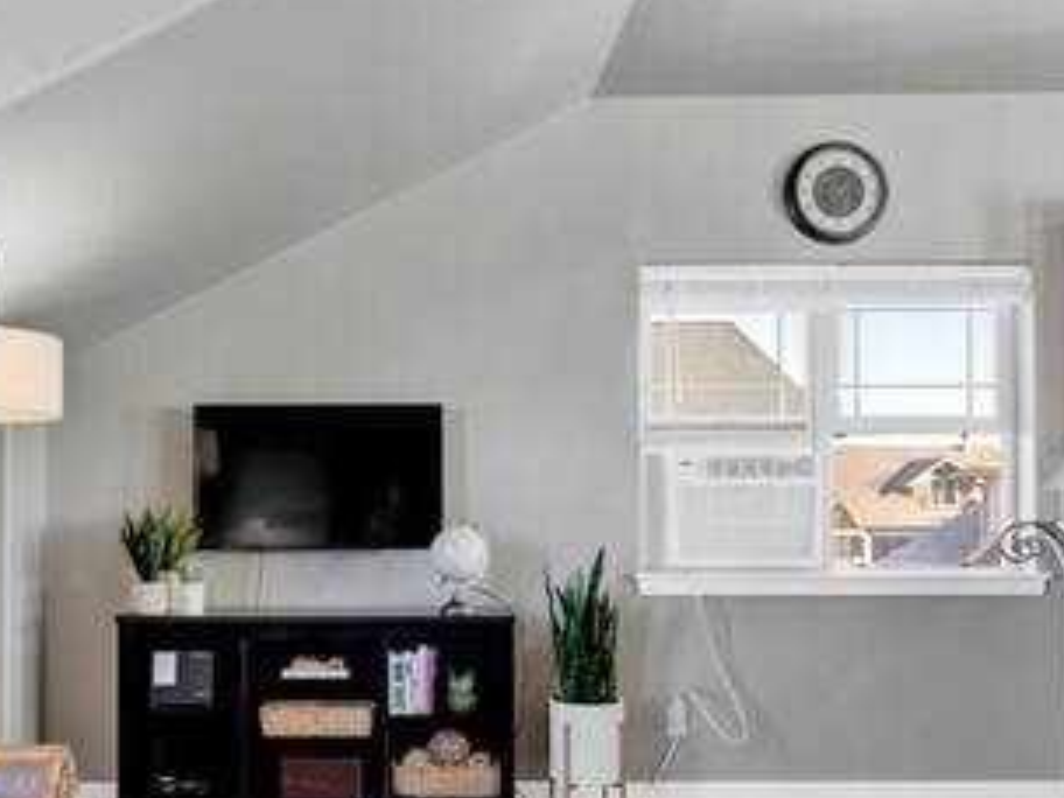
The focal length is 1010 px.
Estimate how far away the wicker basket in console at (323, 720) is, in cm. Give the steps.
Edge pixels: (258, 720), (374, 720)
Physical size ≈ 37.5 cm
Apparent size = 374 - 258 = 116 px
Depth = focal length · physical size / apparent size = 1010 · 37.5 / 116 = 326.5 cm
